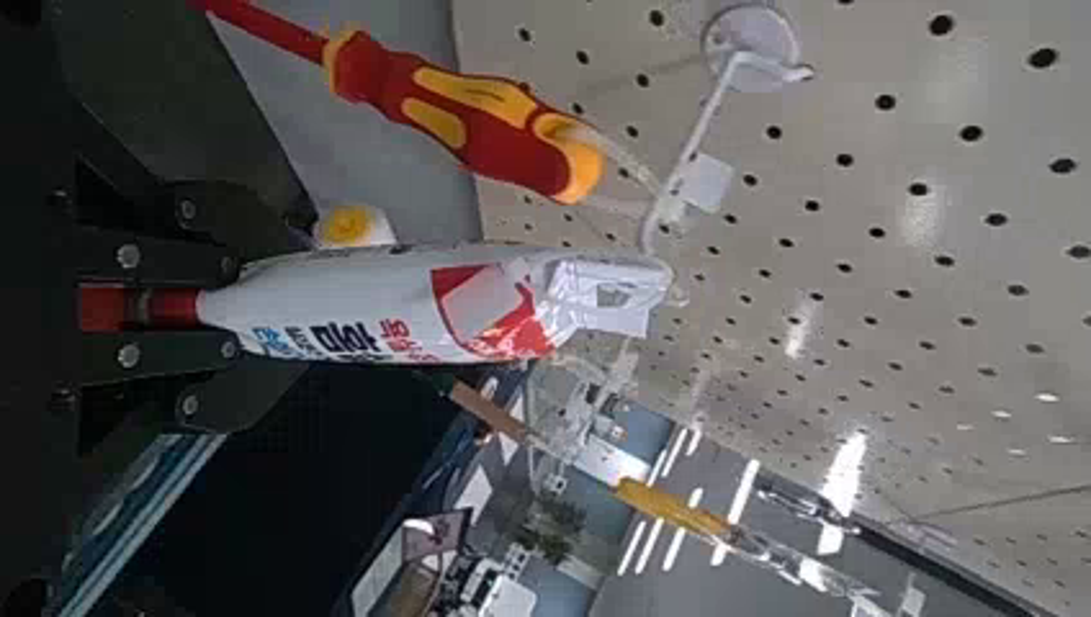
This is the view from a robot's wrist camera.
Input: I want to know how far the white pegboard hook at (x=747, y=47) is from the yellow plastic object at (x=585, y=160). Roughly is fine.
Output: approximately 8 cm
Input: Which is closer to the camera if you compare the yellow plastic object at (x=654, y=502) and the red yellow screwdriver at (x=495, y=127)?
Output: the red yellow screwdriver
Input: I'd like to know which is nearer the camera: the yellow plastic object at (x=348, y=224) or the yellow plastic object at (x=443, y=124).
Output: the yellow plastic object at (x=443, y=124)
